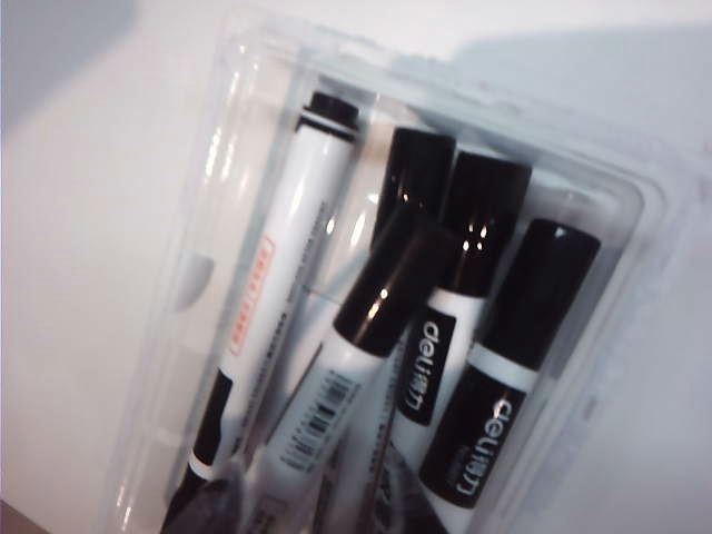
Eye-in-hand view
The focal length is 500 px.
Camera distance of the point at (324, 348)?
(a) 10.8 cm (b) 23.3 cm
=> a
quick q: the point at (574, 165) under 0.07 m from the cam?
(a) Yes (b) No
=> b
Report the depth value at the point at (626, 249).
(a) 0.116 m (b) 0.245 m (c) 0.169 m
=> a
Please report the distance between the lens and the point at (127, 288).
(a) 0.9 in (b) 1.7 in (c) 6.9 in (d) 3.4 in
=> c
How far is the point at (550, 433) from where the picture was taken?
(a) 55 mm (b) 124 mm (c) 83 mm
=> b
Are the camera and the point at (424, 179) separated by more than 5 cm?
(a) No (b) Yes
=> b
